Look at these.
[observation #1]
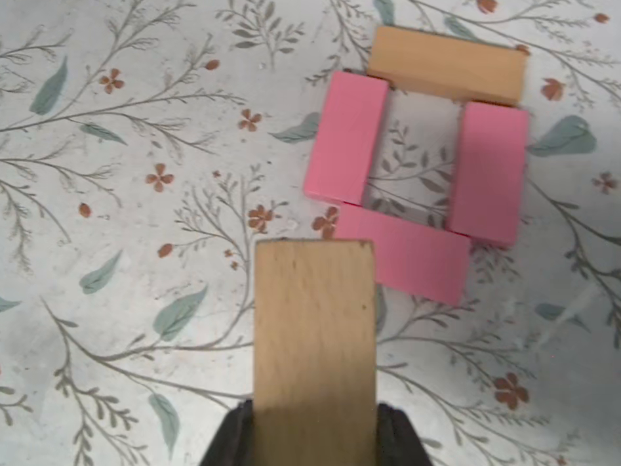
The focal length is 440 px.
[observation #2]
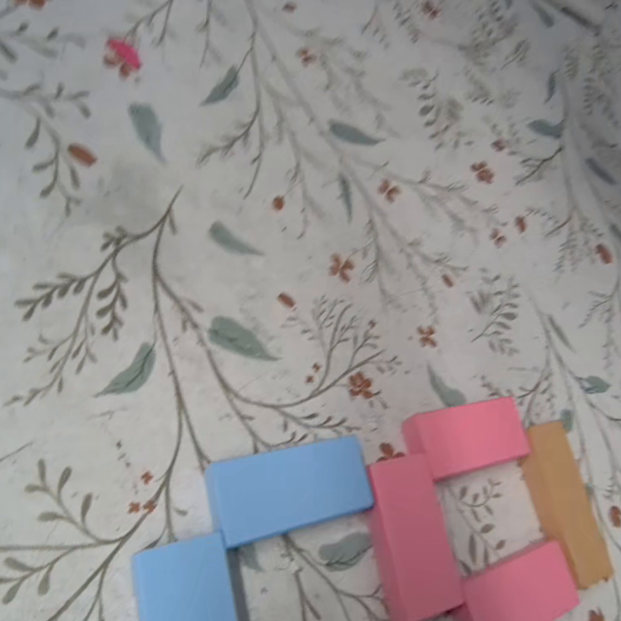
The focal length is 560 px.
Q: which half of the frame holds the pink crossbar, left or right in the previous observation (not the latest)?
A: right
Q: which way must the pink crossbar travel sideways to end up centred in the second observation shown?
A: left
